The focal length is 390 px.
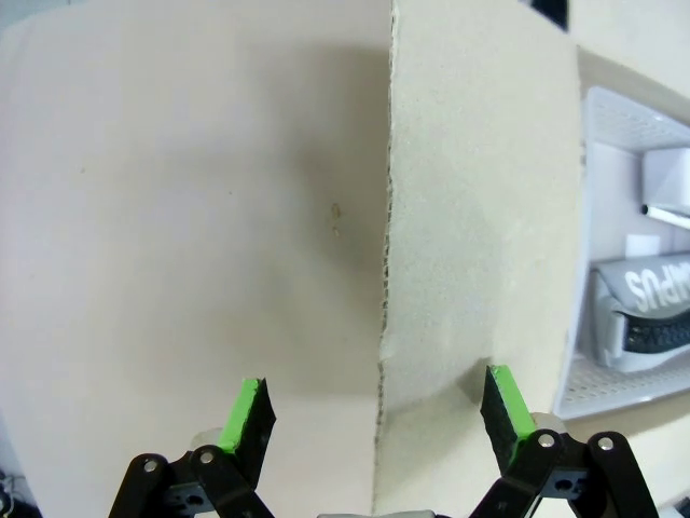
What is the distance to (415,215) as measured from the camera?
5.01 inches

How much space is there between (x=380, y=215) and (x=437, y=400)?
0.151 meters

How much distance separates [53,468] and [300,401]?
26.2cm

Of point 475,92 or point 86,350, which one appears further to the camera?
point 86,350

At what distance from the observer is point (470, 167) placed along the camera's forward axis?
12.9 centimetres

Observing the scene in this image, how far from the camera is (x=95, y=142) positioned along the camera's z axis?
0.227m

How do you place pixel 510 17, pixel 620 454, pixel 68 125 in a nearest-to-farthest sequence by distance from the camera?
1. pixel 620 454
2. pixel 510 17
3. pixel 68 125

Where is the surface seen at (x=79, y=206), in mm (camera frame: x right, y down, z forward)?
(-199, -52, 232)

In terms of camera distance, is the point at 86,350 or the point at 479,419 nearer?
the point at 479,419

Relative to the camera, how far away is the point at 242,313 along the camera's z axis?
0.857ft

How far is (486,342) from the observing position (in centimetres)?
14.2

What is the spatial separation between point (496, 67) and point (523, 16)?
3.3 cm

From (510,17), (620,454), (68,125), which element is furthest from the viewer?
(68,125)

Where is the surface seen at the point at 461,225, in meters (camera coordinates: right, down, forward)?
(0.038, -0.019, 0.131)

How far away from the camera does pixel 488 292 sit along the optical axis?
0.454 feet

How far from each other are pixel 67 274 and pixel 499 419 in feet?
0.965

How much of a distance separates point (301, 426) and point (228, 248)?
0.471 feet

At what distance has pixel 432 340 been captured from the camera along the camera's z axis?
0.136 meters

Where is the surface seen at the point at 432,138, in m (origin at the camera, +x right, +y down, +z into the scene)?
(0.027, -0.047, 0.124)

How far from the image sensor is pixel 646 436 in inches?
8.68

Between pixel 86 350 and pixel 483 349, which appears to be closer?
pixel 483 349

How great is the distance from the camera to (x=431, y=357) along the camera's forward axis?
137 mm

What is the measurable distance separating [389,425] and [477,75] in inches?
5.25
